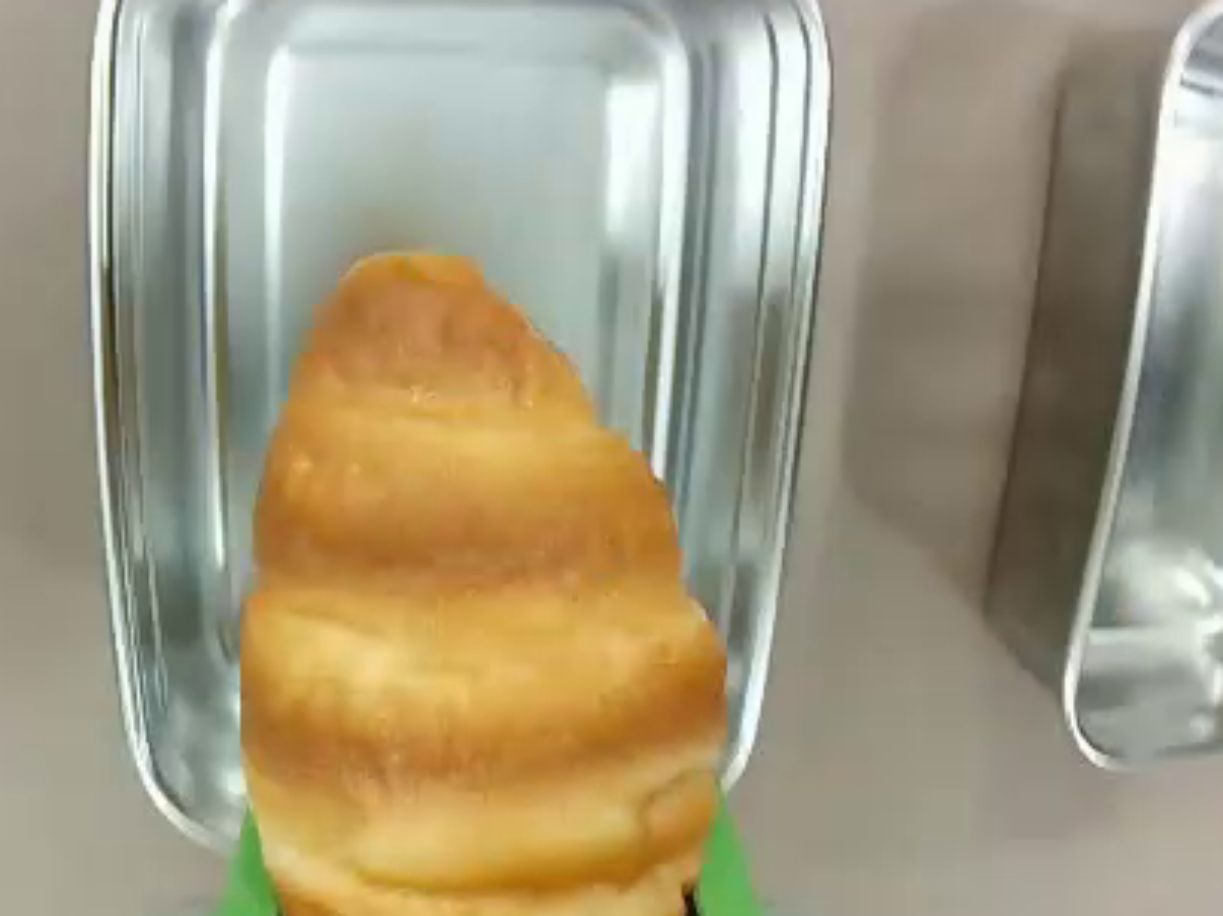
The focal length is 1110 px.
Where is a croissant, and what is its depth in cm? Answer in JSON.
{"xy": [488, 674], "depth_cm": 10.4}
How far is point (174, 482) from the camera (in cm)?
22.7
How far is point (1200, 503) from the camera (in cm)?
28.5
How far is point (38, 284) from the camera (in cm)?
23.1
